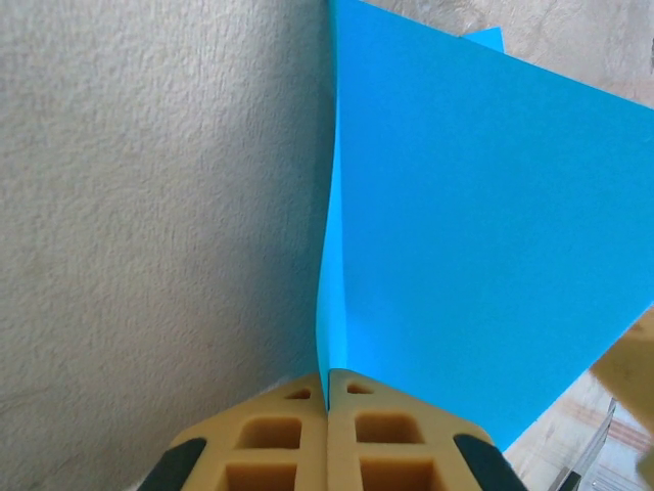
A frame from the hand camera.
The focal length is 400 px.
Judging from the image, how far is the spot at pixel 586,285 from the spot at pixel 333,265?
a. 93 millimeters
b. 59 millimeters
b. 59 millimeters
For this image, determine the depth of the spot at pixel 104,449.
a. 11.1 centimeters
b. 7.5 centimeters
b. 7.5 centimeters
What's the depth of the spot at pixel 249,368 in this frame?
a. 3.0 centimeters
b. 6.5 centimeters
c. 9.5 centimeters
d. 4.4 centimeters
c. 9.5 centimeters
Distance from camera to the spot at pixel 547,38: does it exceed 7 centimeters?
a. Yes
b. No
a. Yes
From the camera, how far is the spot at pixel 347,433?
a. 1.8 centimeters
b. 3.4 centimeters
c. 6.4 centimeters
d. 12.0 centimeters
c. 6.4 centimeters
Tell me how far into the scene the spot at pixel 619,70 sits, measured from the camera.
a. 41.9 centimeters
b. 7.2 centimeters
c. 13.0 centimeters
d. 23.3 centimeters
d. 23.3 centimeters
